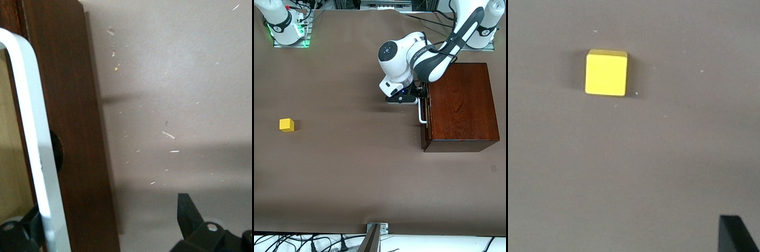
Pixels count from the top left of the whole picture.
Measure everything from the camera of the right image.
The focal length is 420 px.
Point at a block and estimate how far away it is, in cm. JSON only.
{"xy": [604, 74], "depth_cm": 51.8}
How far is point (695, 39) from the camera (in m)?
0.55
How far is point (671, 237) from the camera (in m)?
0.61
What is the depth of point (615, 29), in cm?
55.5
